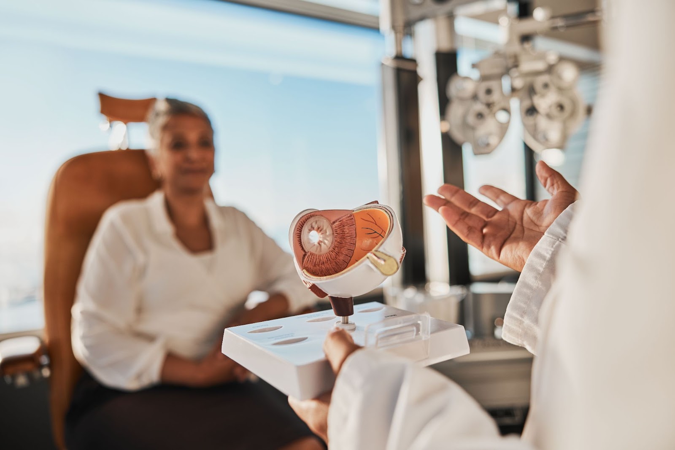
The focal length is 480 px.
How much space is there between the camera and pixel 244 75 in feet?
5.08

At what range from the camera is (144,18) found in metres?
1.42

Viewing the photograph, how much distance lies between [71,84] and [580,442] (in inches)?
55.9

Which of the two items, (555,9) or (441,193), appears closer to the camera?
(441,193)

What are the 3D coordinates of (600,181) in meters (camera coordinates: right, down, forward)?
(0.13, -0.02, 0.24)

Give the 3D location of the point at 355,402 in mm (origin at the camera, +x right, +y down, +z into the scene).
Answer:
(12, 119, 320)

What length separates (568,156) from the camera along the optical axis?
203cm

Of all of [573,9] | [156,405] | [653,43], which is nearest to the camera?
[653,43]

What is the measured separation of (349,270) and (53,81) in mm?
1241

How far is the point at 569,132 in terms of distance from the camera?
108 cm

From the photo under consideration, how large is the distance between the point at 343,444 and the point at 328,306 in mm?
886

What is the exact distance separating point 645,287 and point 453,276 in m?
1.19

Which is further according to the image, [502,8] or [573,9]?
[573,9]

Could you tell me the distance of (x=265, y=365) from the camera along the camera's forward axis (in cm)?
37

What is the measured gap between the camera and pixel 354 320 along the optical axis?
45 centimetres

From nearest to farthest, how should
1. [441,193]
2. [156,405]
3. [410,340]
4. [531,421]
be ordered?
1. [531,421]
2. [410,340]
3. [441,193]
4. [156,405]

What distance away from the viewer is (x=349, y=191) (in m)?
1.23

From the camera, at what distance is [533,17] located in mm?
1278

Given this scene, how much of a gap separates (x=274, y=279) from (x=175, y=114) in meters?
0.42

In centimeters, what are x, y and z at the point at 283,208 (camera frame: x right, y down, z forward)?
(-18, -6, 156)

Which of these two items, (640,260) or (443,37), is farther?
(443,37)

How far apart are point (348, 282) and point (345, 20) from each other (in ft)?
5.14

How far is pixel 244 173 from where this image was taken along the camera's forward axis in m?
1.51
